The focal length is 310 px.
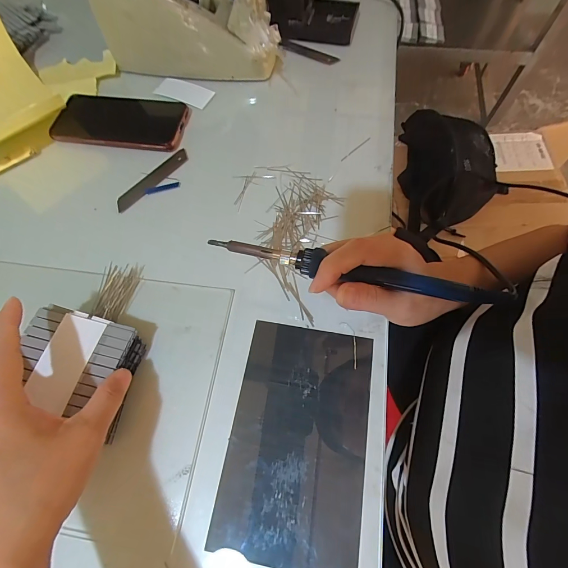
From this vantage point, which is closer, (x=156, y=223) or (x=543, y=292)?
(x=543, y=292)

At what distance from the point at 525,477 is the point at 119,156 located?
1.556ft

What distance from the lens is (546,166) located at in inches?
24.57

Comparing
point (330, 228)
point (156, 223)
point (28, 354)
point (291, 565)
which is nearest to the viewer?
point (291, 565)

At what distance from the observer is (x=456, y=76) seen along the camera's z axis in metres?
1.495

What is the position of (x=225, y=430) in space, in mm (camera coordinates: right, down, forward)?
(-47, 118, 252)

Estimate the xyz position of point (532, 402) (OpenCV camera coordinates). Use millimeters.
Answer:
(161, 76, 203)

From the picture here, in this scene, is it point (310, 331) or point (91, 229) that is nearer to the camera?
point (310, 331)

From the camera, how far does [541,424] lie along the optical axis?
194 millimetres

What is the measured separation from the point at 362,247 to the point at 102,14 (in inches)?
17.50

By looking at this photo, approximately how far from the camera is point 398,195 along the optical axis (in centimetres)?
63.7

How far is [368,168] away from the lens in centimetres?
35.2

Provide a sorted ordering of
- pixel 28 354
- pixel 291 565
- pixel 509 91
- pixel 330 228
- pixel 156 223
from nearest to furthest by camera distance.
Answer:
pixel 291 565 < pixel 28 354 < pixel 330 228 < pixel 156 223 < pixel 509 91

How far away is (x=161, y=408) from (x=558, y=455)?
27.0 cm

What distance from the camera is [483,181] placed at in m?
0.558

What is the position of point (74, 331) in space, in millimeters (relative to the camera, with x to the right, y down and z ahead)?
(-170, 38, 254)

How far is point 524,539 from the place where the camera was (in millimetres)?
167

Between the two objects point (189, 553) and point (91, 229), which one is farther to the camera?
point (91, 229)

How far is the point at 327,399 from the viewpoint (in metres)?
0.259

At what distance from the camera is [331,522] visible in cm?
22.5

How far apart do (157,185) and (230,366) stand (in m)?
0.223

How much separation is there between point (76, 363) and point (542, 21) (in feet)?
5.778

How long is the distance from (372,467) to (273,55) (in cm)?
46.3
